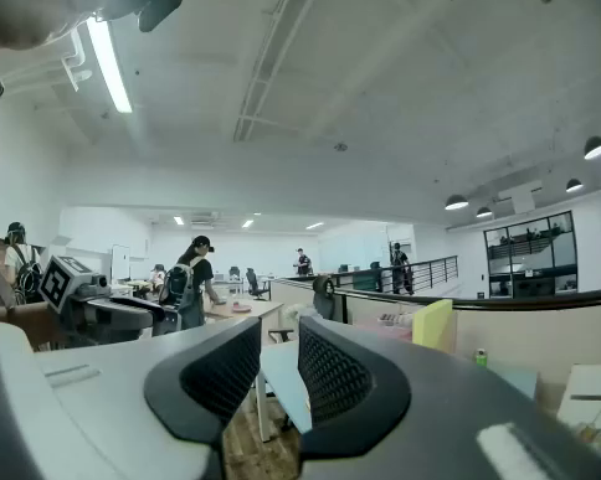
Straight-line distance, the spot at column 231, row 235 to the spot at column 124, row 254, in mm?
Close to 3231mm.
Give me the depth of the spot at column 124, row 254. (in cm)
394.0cm, roughly.
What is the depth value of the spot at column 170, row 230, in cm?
About 524.7cm.
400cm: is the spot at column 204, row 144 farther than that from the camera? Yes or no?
no
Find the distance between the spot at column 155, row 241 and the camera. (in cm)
About 501.1cm.
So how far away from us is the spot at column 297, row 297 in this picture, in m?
2.174m, roughly.
